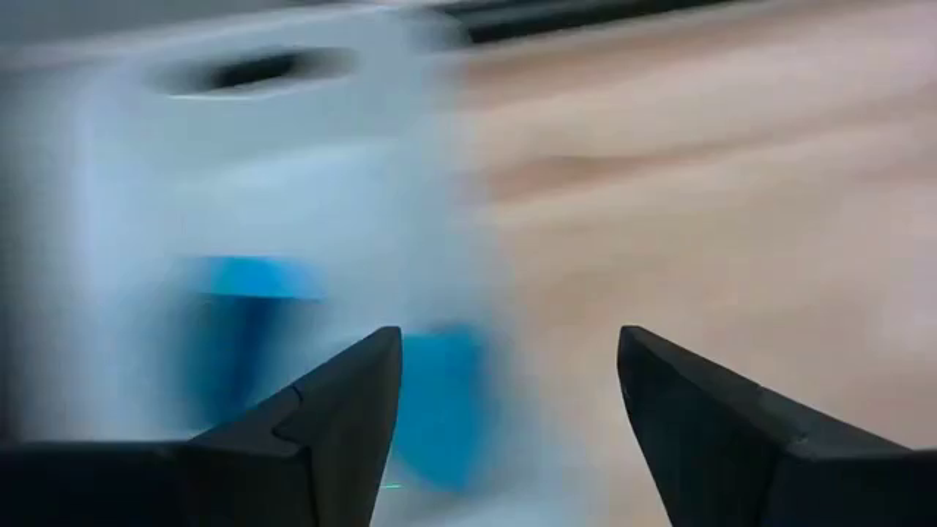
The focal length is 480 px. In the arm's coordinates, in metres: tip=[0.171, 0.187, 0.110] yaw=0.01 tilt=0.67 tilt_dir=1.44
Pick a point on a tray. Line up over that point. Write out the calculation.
Tray: at (88, 220)
Going straight down, the gripper lands at: (464, 386)
Gap right in the image ≈ -0.183 m
Gap up in the image ≈ 0.075 m
Image right, in the arm's axes = (cos(yaw), sin(yaw)) = (cos(0.01), sin(0.01)) = (1.000, 0.010)
Image up, in the arm's axes = (-sin(yaw), cos(yaw)) = (-0.010, 1.000)
Move = gap right × image right + gap up × image up = -0.183 × (1.000, 0.010) + 0.075 × (-0.010, 1.000) = (-0.184, 0.073) m
New position = tip + move = (0.171, 0.187) + (-0.184, 0.073) = (-0.013, 0.260) m
Distance to move = √((-0.184)² + 0.073²) = 0.198 m
Lined up before moving (within 0.02 m)? 0.198 ≥ 0.02, so no
